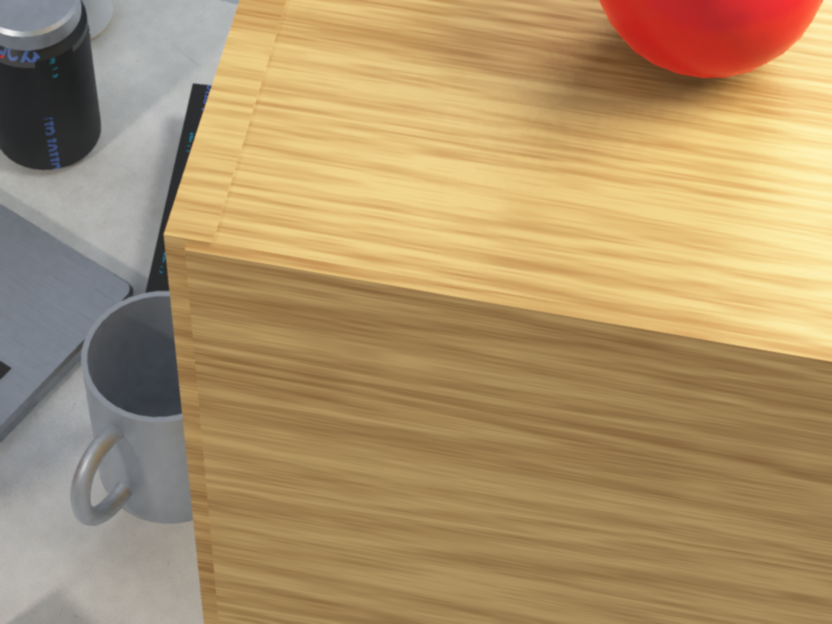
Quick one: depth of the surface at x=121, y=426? About 1121 mm
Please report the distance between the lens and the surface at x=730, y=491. About 669 mm
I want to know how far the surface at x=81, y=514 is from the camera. About 1133 mm
